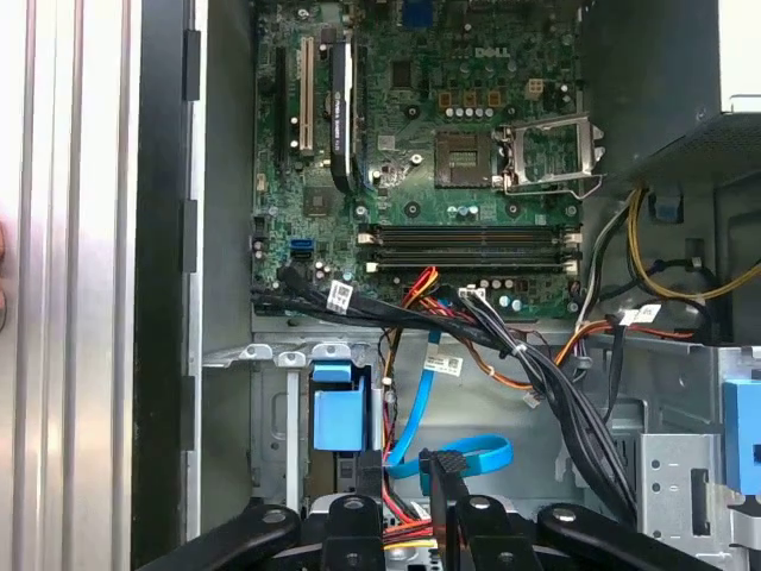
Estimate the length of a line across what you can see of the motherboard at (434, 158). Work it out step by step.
True size ≈ 24.7 cm
Edge pixels: (256, 156), (595, 161)
Size in the image = √((595 - 256)² + (161 - 156)²) = 339 px
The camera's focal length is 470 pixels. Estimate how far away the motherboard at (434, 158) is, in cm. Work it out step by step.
Depth = focal length × true size / size in the image = 470 × 24.7 / 339 = 34.2 cm
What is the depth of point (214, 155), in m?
0.271
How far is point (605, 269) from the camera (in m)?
0.357
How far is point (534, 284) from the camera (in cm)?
35.1
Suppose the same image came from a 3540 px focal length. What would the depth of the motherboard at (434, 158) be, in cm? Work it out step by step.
Depth = focal length × true size / size in the image = 3540 × 24.7 / 339 = 257.9 cm
